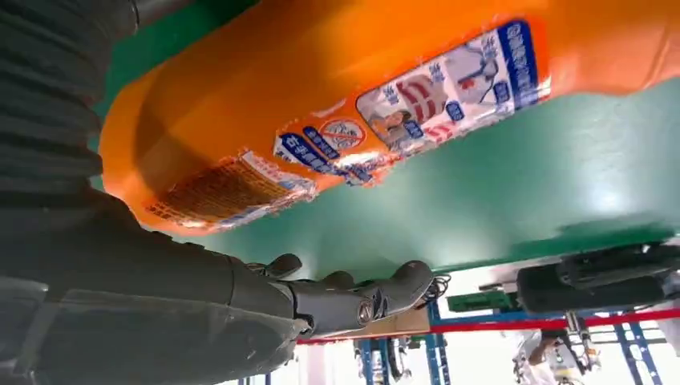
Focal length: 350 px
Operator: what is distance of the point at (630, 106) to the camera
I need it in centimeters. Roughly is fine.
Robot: 24cm.
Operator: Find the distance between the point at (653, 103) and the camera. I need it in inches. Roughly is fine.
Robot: 9in.
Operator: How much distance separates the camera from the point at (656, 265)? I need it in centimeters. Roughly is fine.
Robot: 58cm.
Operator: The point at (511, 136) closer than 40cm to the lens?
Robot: Yes.
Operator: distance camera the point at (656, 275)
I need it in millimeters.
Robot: 686mm.
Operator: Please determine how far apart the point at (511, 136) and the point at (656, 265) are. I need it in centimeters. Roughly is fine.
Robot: 53cm.
